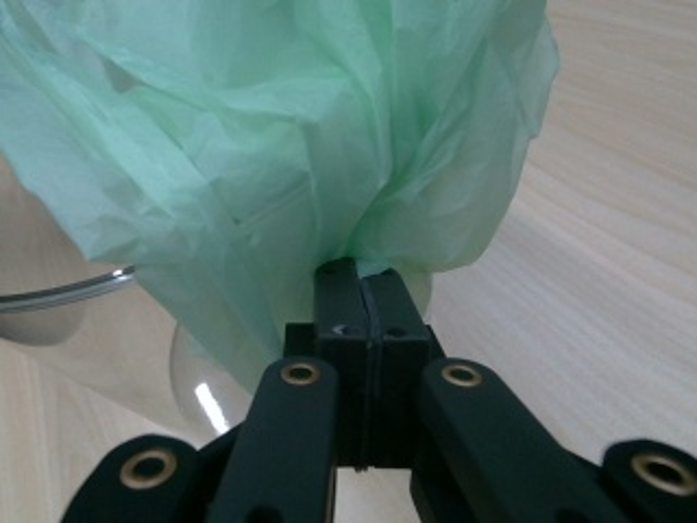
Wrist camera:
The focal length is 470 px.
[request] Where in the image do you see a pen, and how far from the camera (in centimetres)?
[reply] This photo doesn't show any pen.
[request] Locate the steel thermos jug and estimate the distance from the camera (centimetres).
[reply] This image doesn't seem to have a steel thermos jug in it.
